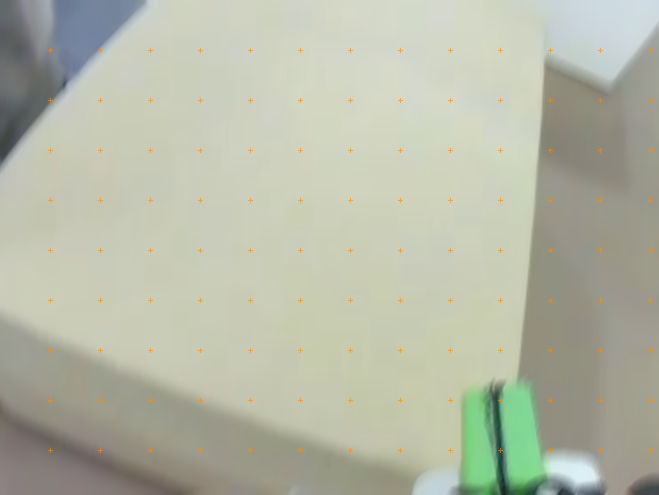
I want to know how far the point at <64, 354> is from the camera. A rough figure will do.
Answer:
20 centimetres.
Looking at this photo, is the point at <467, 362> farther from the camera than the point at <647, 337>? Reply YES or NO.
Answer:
NO.
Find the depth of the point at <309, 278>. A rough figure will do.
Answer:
22 centimetres.
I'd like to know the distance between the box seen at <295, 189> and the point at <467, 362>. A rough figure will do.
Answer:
9 centimetres.
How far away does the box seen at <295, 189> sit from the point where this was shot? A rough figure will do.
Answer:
25 centimetres.
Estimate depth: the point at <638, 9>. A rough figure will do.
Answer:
52 centimetres.
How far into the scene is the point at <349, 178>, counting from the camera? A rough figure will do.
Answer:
26 centimetres.
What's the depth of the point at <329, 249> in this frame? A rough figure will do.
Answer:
23 centimetres.
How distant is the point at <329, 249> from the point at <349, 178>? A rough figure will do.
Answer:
4 centimetres.
